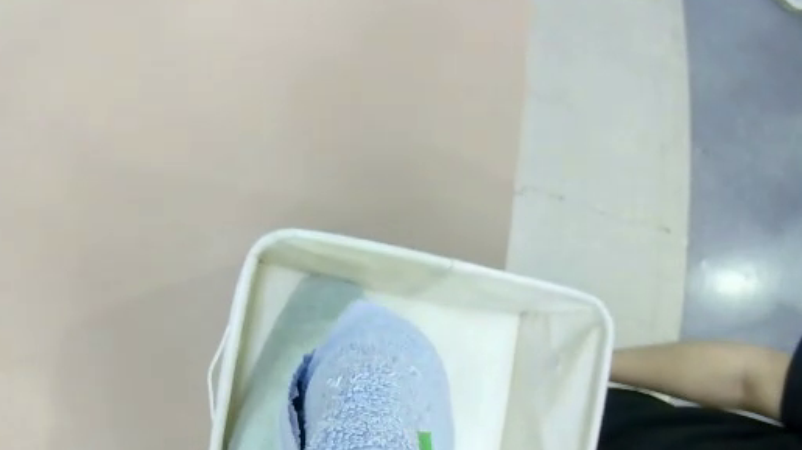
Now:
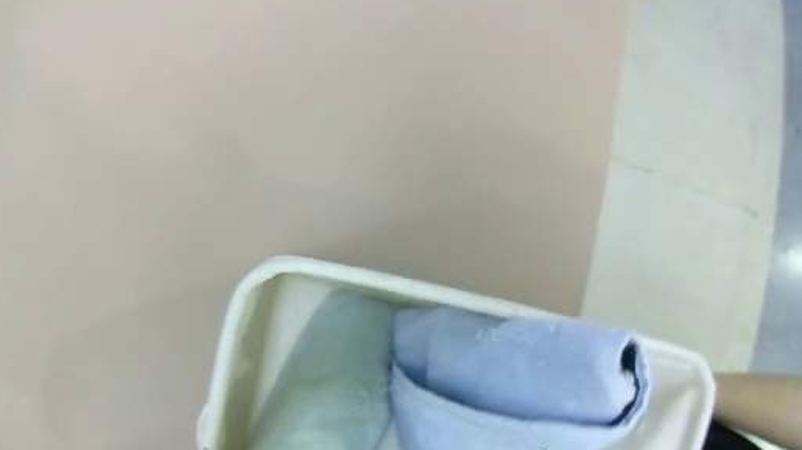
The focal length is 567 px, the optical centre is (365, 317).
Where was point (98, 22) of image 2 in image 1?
[105, 61]
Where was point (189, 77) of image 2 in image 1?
[183, 108]
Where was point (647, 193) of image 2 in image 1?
[563, 218]
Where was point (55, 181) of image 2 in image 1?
[69, 192]
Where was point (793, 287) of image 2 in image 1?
[710, 294]
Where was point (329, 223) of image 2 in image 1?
[299, 223]
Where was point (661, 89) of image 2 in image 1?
[572, 122]
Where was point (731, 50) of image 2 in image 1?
[638, 82]
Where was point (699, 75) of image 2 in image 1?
[609, 107]
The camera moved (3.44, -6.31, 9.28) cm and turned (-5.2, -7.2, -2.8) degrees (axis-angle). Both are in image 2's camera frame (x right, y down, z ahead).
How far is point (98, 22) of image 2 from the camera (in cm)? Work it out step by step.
Match in image 1: (105, 61)
Lens distortion: too large to triangulate
Depth ≈ 36.8 cm
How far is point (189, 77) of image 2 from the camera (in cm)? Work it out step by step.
Match in image 1: (183, 108)
Lens distortion: too large to triangulate
Depth ≈ 38.0 cm
